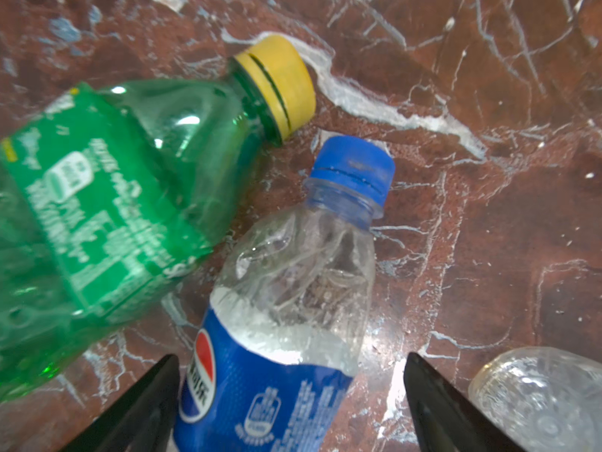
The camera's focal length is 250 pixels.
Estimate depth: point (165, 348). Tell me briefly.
About 4.7 in.

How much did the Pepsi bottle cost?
Can't tell from the photo.

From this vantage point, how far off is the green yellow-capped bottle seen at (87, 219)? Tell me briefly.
Maybe 2.7 in.

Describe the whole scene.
A green plastic bottle with a yellow cap and a clear Pepsi bottle with a blue cap lie on a reddish-brown, marble-like surface with pale veins. Part of a clear, shiny object shows at the lower right. Two dark gripper fingers reach in from the bottom edge, one on each side of the Pepsi bottle.

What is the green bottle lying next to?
It is lying next to a clear bottle with a blue cap and a blue Pepsi label.

